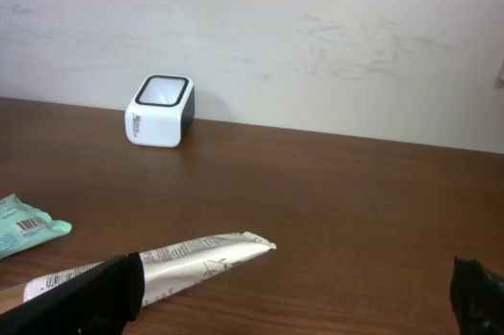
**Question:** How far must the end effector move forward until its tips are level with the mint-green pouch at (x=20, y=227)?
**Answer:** 17.2 cm

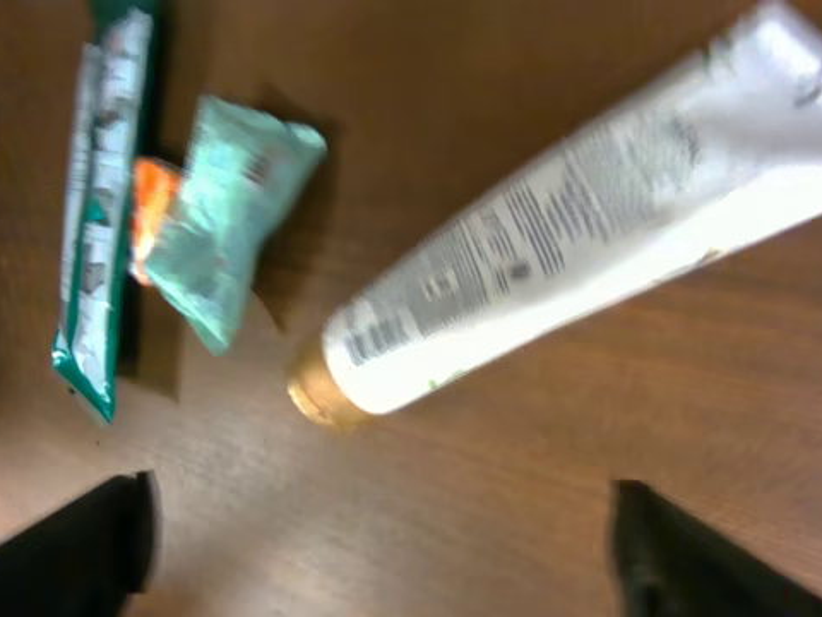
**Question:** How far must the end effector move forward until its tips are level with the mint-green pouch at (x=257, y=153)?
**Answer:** 22.6 cm

